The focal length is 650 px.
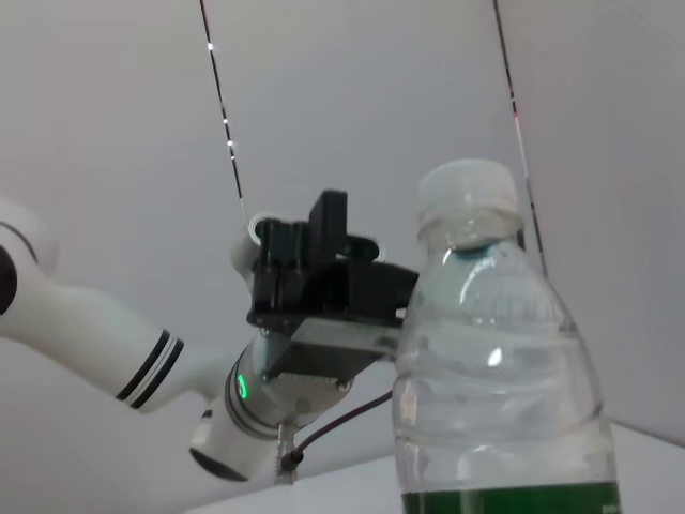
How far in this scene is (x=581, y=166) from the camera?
80.9cm

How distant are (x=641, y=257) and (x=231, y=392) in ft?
1.698

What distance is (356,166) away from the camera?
878mm

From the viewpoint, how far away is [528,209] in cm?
93.0

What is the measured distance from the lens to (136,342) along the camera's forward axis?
0.449 metres

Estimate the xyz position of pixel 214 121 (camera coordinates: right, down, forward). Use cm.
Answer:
(-17.4, -17.7, 83.8)

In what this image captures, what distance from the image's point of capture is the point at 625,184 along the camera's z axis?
0.740 meters

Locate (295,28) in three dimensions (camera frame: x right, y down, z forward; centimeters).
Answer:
(-7.1, -30.4, 86.0)

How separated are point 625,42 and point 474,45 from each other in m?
0.256

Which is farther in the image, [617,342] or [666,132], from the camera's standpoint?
[617,342]

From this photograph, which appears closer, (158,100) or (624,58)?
(624,58)

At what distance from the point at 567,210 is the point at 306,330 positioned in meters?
0.608

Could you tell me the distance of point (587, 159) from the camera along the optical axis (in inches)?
31.36

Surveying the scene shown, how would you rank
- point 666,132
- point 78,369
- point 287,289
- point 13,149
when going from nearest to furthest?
point 287,289 < point 78,369 < point 666,132 < point 13,149

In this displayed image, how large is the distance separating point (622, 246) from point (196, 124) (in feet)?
1.786

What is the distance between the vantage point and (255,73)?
84.9cm

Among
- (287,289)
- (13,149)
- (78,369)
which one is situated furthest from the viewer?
(13,149)

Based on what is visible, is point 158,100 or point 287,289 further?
point 158,100

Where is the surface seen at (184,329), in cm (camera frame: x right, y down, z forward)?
(-21.1, 9.1, 83.2)

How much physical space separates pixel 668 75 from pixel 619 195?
151 mm

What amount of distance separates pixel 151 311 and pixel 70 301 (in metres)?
0.390

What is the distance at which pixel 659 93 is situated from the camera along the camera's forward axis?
66.5 cm

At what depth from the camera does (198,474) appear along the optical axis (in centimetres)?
83.3
